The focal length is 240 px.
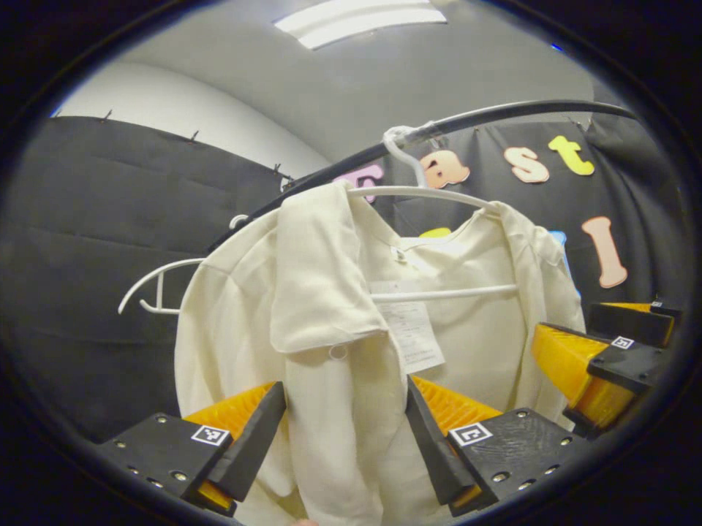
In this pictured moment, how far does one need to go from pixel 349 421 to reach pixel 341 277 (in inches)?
3.81

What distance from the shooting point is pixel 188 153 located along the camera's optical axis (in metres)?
0.847

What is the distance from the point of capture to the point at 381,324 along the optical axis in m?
0.122

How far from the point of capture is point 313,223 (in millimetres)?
147

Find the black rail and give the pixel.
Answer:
(503, 113)

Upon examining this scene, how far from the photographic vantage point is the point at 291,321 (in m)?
0.126

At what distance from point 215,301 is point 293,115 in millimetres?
2916

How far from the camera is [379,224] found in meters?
0.210

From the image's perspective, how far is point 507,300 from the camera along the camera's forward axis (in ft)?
0.581

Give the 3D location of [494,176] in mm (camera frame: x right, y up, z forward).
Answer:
(597, 406, 772)

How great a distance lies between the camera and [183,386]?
0.116 metres

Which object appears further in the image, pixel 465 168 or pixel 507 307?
pixel 465 168

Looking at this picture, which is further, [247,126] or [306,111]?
[306,111]

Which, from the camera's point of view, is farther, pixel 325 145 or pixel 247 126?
pixel 325 145

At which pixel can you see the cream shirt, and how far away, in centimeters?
[342, 307], 12.4 centimeters

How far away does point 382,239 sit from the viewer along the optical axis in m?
0.214

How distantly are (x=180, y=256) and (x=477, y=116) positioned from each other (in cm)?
98.6

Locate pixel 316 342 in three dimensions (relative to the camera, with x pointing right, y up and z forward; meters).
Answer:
(-0.018, -0.048, 0.116)

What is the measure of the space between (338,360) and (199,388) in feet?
0.365

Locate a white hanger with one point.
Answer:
(430, 193)
